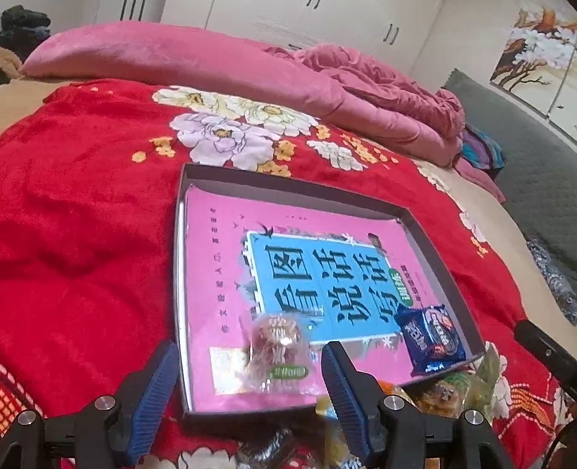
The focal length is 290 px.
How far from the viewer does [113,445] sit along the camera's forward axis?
0.048 m

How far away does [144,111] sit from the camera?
366mm

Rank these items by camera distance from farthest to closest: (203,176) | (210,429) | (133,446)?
(203,176), (210,429), (133,446)

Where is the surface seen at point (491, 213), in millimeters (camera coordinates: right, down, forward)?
(787, -108, 909)

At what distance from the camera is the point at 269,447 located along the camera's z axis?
0.414 feet

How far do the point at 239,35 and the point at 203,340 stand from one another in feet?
8.676

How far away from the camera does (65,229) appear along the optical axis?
18.0 cm

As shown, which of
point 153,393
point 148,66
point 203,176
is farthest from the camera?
point 148,66

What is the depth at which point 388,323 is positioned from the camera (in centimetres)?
25.3

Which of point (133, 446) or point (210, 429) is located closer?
point (133, 446)

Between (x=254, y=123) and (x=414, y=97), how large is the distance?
694mm

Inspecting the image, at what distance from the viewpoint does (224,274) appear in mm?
222

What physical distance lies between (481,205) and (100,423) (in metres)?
1.182

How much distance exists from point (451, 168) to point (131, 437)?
1.433m

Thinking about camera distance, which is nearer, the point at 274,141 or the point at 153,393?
the point at 153,393

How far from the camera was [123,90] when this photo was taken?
1.330 ft

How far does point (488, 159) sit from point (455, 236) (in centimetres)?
127.0

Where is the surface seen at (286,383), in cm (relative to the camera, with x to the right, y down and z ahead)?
(0.0, 8.3, 14.5)

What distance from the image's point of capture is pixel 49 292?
151 mm

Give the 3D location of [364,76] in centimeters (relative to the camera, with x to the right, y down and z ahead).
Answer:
(24.3, -48.9, 76.9)

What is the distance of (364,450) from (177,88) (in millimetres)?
583

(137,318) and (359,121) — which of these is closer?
(137,318)

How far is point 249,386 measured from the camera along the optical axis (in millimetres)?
163
